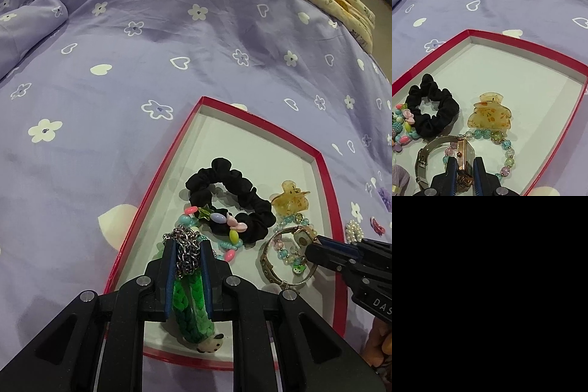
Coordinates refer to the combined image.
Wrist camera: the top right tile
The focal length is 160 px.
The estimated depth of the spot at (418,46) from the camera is 286 millimetres.
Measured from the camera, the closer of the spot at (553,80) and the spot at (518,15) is the spot at (553,80).
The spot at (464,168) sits 112 millimetres from the camera.
